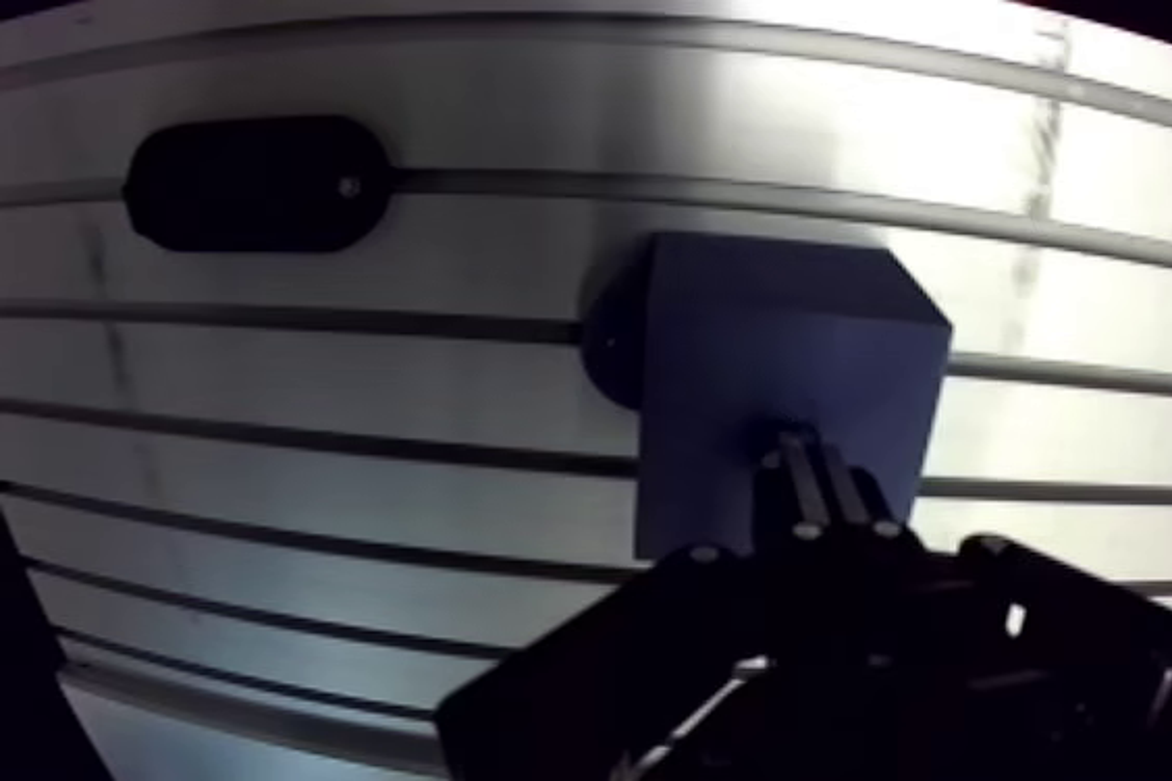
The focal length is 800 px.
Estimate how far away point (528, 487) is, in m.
0.290
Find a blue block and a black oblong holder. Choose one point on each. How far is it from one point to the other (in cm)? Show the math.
Blue block: pixel (796, 329), depth ≈ 18.4 cm
Black oblong holder: pixel (244, 185), depth ≈ 22.8 cm
Offset in the image plane ≈ 17.7 cm
Depth offset = 22.8 - 18.4 = 4.4 cm
Total distance = sqrt(offset in the image plane^2 + depth offset^2) = sqrt(17.7^2 + 4.4^2) = 18.2 cm
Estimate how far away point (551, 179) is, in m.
0.245
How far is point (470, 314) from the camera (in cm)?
26.0
